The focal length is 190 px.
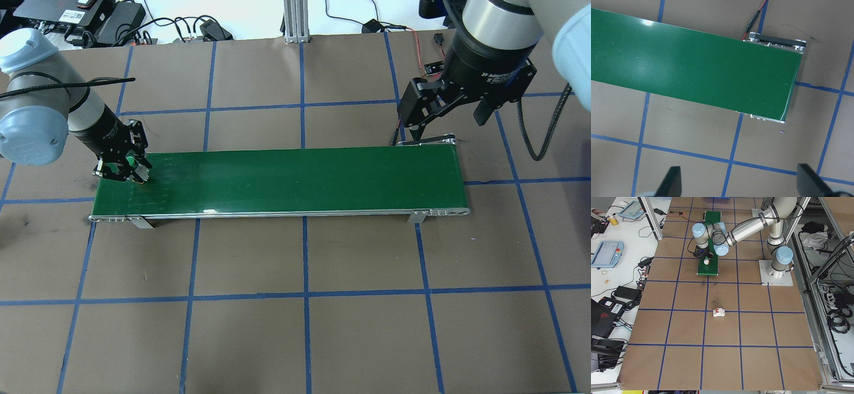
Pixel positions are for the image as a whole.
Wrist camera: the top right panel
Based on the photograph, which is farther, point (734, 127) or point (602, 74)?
point (734, 127)

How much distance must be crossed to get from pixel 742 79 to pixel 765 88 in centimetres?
5.3

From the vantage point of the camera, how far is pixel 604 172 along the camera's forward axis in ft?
1.67

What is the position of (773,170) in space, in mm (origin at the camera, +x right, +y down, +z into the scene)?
(132, 195, 512)

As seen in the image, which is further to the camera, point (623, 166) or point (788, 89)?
point (623, 166)

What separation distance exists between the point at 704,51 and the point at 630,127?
283mm

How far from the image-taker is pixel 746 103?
1.351 feet

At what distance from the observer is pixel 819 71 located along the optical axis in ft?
1.56

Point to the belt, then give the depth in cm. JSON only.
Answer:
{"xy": [693, 65], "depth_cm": 40.3}

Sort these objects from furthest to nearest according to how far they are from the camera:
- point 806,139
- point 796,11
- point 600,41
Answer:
point 806,139 → point 796,11 → point 600,41

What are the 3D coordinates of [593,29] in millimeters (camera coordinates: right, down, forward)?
(-272, -143, 394)

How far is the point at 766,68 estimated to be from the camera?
0.40 metres

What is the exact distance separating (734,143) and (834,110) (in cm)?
27.3

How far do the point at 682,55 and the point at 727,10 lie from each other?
6.38 inches

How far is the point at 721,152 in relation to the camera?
1.653 ft

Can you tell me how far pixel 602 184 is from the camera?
0.52m

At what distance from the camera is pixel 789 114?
491mm

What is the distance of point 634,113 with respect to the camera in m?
0.49
